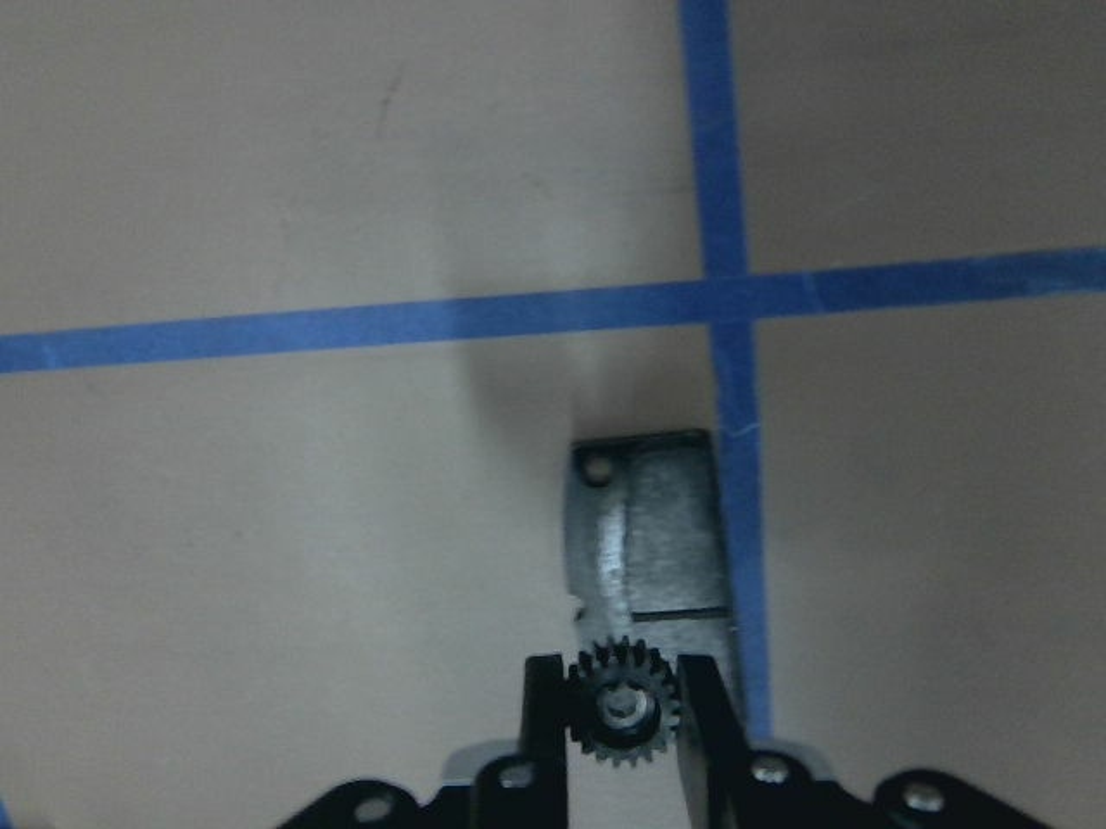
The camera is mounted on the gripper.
<question>Tell me the width of the gear in the real world. Round it.</question>
<answer>approximately 2 cm</answer>
<question>What's the z-distance of the gear from the camera? Round it.</question>
<answer>approximately 15 cm</answer>
